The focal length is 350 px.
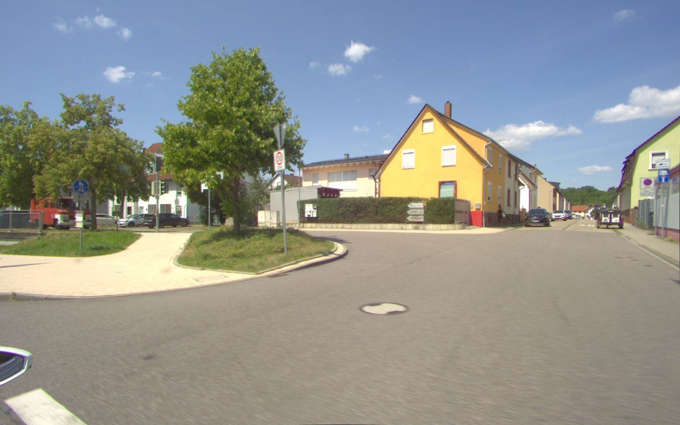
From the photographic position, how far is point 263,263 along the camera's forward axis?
32.8ft

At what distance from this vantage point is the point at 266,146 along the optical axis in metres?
14.0

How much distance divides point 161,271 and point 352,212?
18.6m

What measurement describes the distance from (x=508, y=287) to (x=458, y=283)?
0.94m

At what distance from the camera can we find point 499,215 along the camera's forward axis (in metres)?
27.8

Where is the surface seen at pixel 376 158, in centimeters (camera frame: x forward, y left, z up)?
(3423, -357, 572)

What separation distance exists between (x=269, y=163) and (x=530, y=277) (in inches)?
404

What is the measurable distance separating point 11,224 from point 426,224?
1050 inches

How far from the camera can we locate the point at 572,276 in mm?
7802

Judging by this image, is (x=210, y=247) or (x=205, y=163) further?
(x=205, y=163)

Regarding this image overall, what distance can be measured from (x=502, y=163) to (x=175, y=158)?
28068mm

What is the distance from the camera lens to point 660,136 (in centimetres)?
3381

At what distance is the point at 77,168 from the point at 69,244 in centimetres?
662

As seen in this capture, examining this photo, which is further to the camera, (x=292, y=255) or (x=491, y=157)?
(x=491, y=157)

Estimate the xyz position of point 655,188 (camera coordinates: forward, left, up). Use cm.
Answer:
(1952, -1769, 162)

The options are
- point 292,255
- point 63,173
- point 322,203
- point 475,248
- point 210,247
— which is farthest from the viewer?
point 322,203

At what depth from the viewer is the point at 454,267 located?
927 cm

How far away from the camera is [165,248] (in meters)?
14.9

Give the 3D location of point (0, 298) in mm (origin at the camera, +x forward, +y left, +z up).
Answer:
(7476, 7302, -1647)

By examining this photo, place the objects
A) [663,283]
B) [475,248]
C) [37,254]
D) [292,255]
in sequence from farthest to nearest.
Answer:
[37,254], [475,248], [292,255], [663,283]

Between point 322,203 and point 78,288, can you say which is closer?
point 78,288

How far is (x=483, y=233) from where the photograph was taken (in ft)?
71.6

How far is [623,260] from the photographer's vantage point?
1018 centimetres
